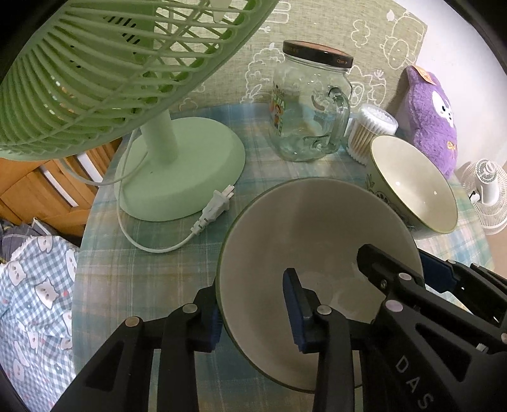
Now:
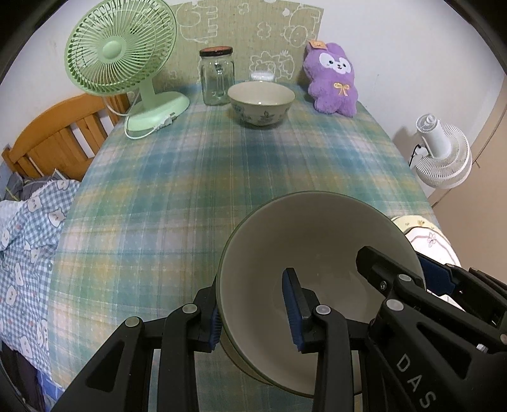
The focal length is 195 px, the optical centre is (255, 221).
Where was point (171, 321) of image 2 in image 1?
on the gripper
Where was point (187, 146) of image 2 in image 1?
hidden
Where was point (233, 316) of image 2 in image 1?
on the gripper
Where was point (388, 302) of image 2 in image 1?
on the gripper
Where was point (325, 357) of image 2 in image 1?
on the gripper
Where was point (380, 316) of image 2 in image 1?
on the gripper
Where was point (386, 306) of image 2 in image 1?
on the gripper
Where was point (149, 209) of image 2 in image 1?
out of view
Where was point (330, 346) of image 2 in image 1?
on the gripper
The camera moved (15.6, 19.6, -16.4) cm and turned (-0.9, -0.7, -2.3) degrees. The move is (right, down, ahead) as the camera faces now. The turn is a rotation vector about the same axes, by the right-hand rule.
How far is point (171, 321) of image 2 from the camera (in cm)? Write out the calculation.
Same point in image 1: it moves with the camera, so can't triangulate
Depth by eye ≈ 6.5 cm
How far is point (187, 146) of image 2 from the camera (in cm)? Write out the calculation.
Same point in image 1: hidden, so can't triangulate
Depth by eye ≈ 31.3 cm
